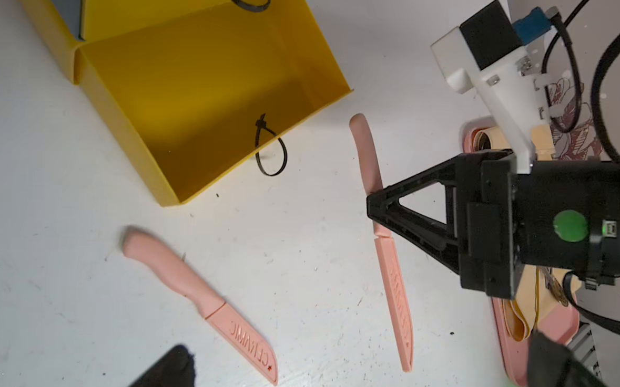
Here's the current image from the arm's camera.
<question>Quick one: pixel (534, 168) or pixel (145, 219), which is farther out from the camera?
(a) pixel (145, 219)
(b) pixel (534, 168)</question>
<answer>a</answer>
<question>I'm trying to tell which is farther from the camera, pixel (16, 174) or pixel (339, 212).
(a) pixel (339, 212)
(b) pixel (16, 174)</question>
<answer>a</answer>
<question>Out of pixel (280, 180) and pixel (171, 336), which is closer in?
(a) pixel (280, 180)
(b) pixel (171, 336)</question>
<answer>b</answer>
<question>How much distance lies between pixel (145, 219) and pixel (16, 174), point to point?
(a) 17.2 cm
(b) 8.1 cm
(c) 36.6 cm
(d) 3.8 cm</question>
<answer>b</answer>
<question>How far is pixel (339, 212) to pixel (534, 168)?
(a) 24.2 cm
(b) 14.6 cm
(c) 8.8 cm</question>
<answer>a</answer>
<question>is the camera less than 70 cm away from pixel (169, 59)
(a) Yes
(b) No</question>
<answer>a</answer>
<question>Please compute the straight-line distance between pixel (169, 59) and pixel (171, 336).
(a) 21.1 cm
(b) 10.1 cm</question>
<answer>a</answer>
